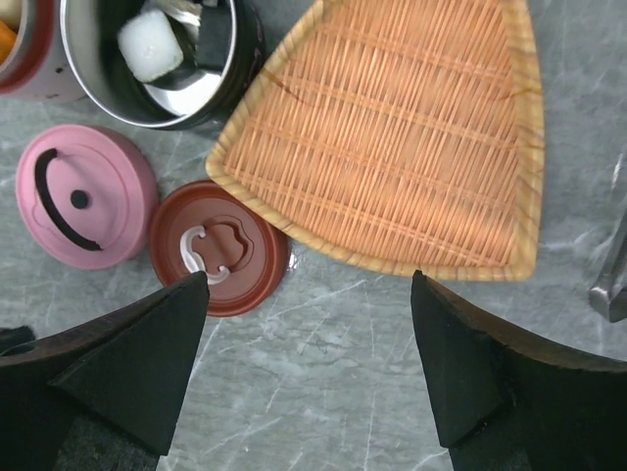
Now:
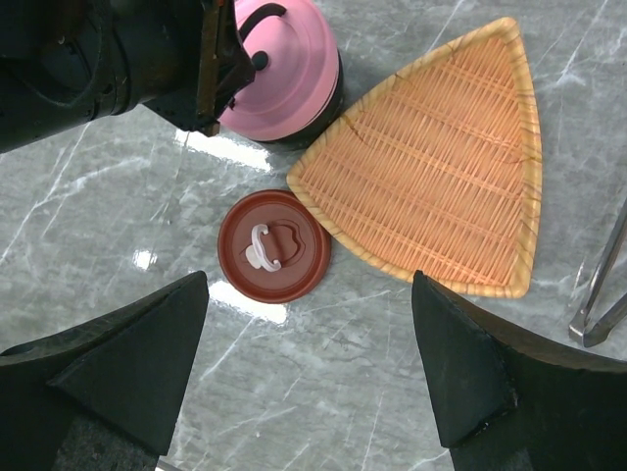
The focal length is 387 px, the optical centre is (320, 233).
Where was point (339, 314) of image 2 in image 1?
[310, 314]
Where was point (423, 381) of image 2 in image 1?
[420, 376]
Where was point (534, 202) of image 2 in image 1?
[534, 151]
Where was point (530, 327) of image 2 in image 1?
[540, 301]
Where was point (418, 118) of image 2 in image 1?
[367, 54]
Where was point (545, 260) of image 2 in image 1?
[554, 218]
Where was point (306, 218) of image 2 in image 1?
[245, 212]
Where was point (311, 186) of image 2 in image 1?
[241, 173]
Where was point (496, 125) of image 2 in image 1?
[473, 48]
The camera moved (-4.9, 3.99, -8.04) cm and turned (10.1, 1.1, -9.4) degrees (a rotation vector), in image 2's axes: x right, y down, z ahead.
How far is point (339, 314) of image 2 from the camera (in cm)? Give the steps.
In image 1: (310, 314)
Lens distortion: small
With the camera's turn undone = (310, 314) rotated by (-10.1, -1.1, 9.4) degrees = (282, 385)
Parallax in y = 385 - 314 = 71 px
Pixels from centre = 385 - 233 = 152 px
Depth = (focal length * move down - pixels from centre * move ahead) / parallax = (387 * 3.99 - 152 * (-8.04)) / 71 = (1544.13 - (-1222.08)) / 71 = 2766.21 / 71 = 39.0 cm
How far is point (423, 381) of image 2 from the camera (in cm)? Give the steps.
In image 1: (420, 376)
Lens distortion: small
With the camera's turn undone = (420, 376) rotated by (-10.1, -1.1, 9.4) degrees = (388, 474)
Parallax in y = 474 - 381 = 93 px
Pixels from centre = 474 - 233 = 241 px
Depth = (focal length * move down - pixels from centre * move ahead) / parallax = (387 * 3.99 - 241 * (-8.04)) / 93 = (1544.13 - (-1937.64)) / 93 = 3481.77 / 93 = 37.4 cm
